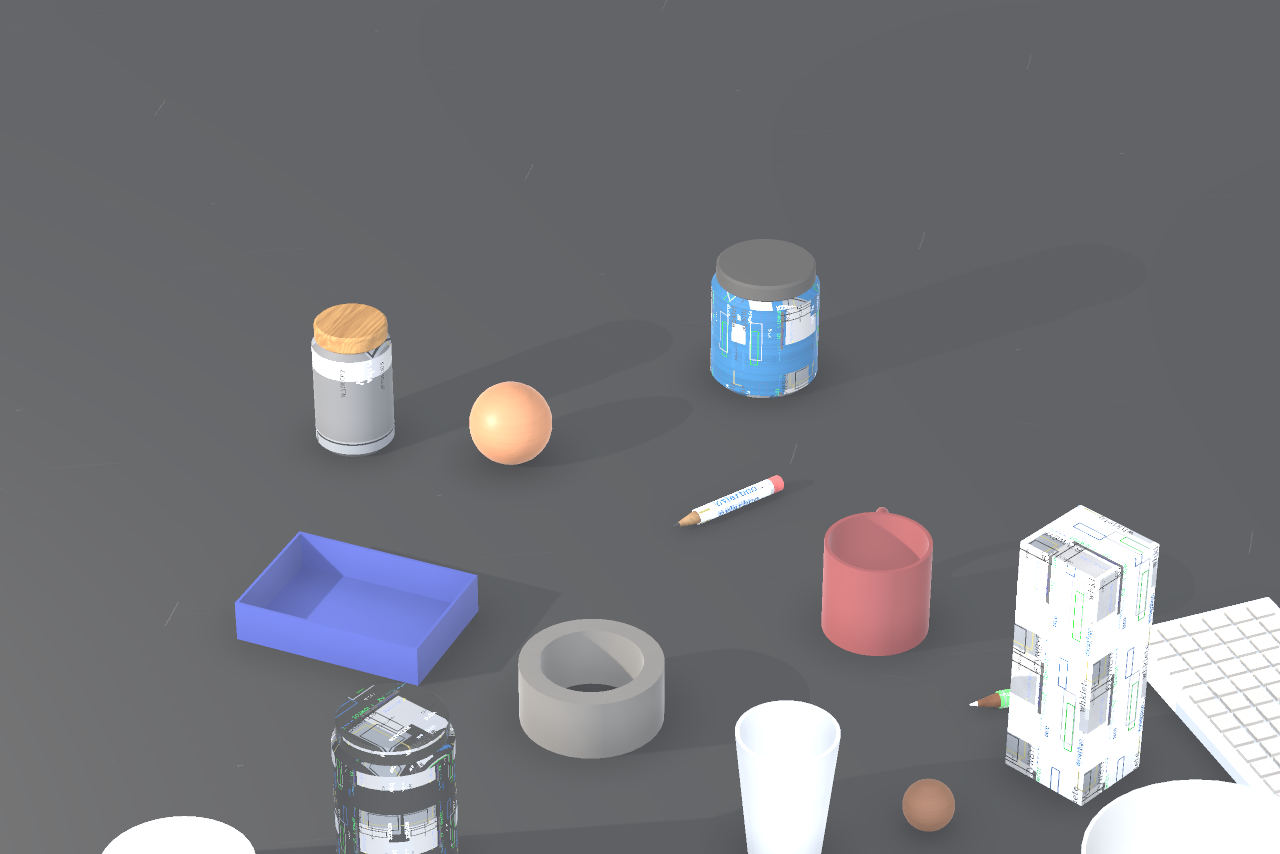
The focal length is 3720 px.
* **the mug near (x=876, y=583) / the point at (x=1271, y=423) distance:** 0.48 m
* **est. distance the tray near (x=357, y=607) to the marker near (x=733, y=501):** 0.32 m
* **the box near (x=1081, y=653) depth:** 2.56 m
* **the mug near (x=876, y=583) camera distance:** 2.74 m
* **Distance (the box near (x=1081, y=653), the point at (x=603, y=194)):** 0.96 m
